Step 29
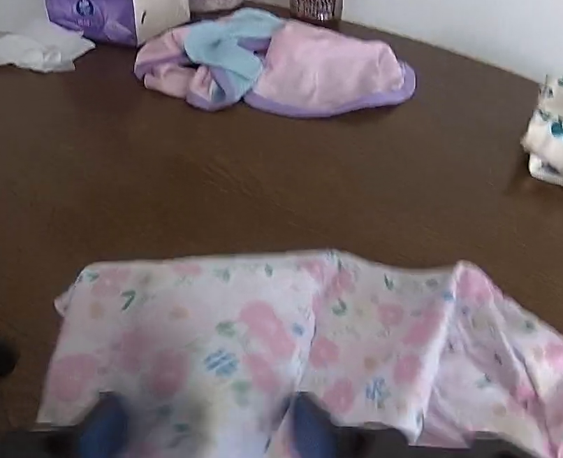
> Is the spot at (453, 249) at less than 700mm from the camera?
Yes
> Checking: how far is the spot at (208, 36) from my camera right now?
457mm
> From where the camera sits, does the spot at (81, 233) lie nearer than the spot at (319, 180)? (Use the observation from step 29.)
Yes
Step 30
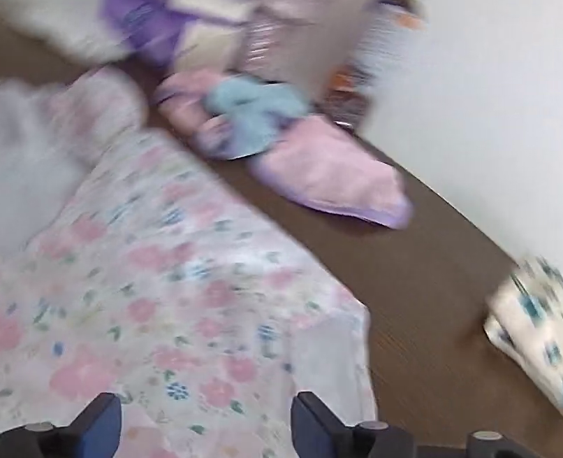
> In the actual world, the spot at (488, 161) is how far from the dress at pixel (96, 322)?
522mm
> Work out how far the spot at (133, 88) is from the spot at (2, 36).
160mm
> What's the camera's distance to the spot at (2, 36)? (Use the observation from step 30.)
462mm
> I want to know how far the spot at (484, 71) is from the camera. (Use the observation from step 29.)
544mm
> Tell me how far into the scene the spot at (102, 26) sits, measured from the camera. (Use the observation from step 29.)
520mm
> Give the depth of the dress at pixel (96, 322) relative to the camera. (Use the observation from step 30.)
236mm
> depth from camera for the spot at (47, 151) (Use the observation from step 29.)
378mm
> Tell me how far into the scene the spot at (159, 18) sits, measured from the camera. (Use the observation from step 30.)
516mm
